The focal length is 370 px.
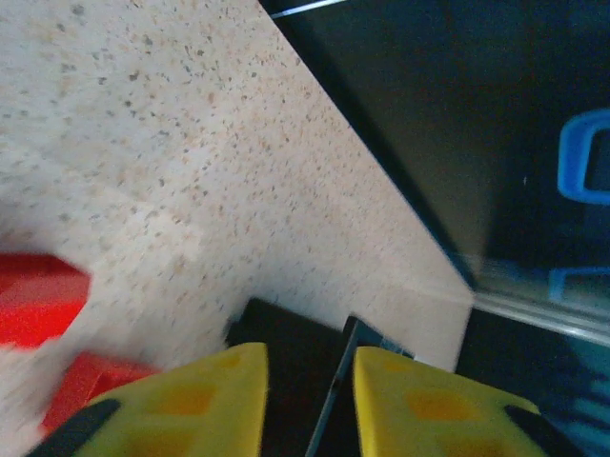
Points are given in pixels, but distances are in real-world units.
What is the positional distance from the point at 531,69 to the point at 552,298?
0.600 m

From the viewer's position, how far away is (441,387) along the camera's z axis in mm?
69

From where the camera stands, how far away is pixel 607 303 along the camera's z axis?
0.576 m

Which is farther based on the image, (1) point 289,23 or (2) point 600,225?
(2) point 600,225

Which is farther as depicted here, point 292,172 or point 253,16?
point 292,172

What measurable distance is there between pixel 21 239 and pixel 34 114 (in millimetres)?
46

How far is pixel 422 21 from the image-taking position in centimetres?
19.4

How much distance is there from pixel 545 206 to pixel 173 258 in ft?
1.092

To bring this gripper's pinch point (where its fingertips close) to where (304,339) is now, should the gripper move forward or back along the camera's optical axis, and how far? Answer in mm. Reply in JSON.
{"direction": "forward", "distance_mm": 110}

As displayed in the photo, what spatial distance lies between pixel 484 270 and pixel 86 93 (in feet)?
2.158

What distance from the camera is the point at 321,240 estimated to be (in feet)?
0.966

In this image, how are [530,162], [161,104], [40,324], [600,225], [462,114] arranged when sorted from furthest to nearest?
[600,225] > [530,162] > [462,114] > [161,104] > [40,324]

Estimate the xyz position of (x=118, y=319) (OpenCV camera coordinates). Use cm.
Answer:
(-8.6, 4.2, 17.0)

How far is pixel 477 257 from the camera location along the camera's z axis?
23.14 inches

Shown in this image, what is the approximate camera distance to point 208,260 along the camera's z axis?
8.14 inches

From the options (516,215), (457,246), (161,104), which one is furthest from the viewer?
(457,246)

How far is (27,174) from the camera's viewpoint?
13.3 centimetres

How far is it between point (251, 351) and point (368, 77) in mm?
222

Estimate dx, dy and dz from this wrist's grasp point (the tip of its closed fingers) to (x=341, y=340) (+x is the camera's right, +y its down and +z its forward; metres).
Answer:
(0.017, 0.023, 0.095)

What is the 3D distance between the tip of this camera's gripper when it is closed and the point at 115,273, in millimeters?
114

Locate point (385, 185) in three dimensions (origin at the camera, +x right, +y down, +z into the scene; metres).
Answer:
(0.080, -0.043, 0.369)

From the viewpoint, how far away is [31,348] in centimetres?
14.4

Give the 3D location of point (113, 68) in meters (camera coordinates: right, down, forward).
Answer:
(-0.078, -0.065, 0.150)

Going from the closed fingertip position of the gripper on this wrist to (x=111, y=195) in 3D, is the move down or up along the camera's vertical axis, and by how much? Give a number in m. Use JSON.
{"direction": "up", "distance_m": 0.048}

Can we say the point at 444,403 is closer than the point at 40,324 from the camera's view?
Yes

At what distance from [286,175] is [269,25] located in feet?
0.294

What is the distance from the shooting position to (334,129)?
0.923 feet
